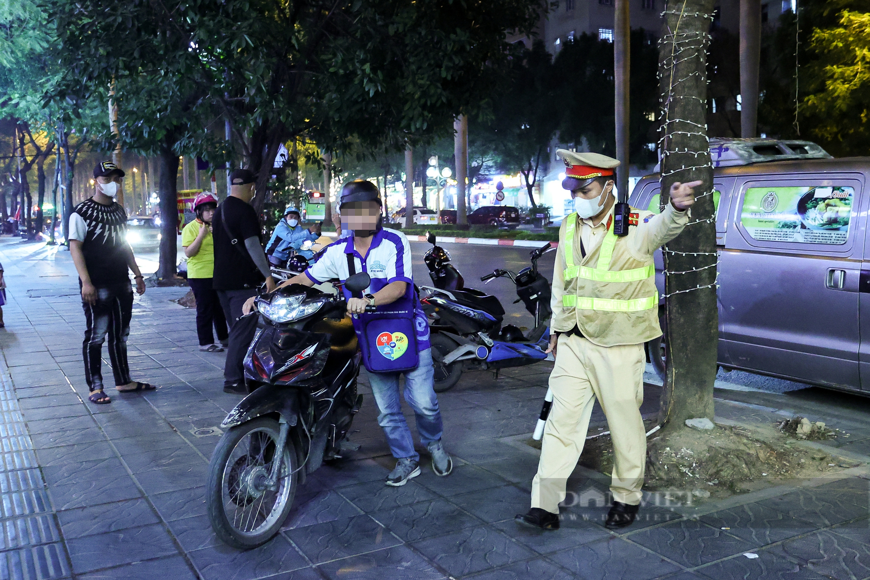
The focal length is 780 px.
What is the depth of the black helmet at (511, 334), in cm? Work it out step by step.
Edges: (498, 338), (526, 338)
Actual size ≈ 27.5 cm
Size in the image = 526 − 498 = 28 px
Distance = focal length × actual size / size in the image = 780 × 27.5 / 28 = 766.1 cm
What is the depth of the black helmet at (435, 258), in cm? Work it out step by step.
Edges: (426, 265), (447, 251)
Actual size ≈ 25.7 cm
Size in the image = √((447 − 426)² + (265 − 251)²) = 25 px
Distance = focal length × actual size / size in the image = 780 × 25.7 / 25 = 801.8 cm
